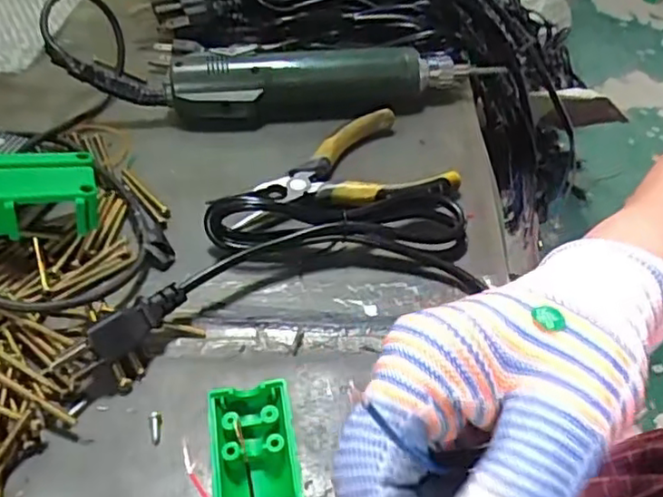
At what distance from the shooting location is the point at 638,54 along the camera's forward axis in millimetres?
2154

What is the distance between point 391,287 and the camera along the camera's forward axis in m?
0.367

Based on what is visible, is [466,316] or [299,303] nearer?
[466,316]

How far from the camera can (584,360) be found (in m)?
0.174

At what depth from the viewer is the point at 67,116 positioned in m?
0.488

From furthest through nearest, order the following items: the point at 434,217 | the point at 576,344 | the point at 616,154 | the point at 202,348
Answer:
1. the point at 616,154
2. the point at 434,217
3. the point at 202,348
4. the point at 576,344

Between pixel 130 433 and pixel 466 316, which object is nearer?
pixel 466 316

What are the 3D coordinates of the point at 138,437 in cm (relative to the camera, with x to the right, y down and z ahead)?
(-8.9, 8.8, 30.1)

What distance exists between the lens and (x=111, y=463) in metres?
0.293

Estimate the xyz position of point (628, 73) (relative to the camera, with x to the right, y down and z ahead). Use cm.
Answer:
(96.9, -56.7, 206.9)

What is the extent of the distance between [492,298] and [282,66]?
1.083 feet

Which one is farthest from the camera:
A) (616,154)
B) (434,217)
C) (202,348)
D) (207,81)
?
(616,154)

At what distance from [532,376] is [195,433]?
7.06 inches

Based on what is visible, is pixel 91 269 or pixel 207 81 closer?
pixel 91 269

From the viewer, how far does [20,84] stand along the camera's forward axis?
0.520 m

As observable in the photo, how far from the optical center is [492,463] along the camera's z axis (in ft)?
0.536

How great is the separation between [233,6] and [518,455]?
49.1cm

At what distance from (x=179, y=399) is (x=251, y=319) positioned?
58mm

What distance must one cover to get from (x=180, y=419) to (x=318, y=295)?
0.102 m

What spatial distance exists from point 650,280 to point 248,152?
322 millimetres

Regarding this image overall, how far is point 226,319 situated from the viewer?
348 mm

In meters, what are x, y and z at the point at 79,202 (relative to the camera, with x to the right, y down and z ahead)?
(-0.138, -0.025, 0.357)

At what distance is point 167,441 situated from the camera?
297 mm
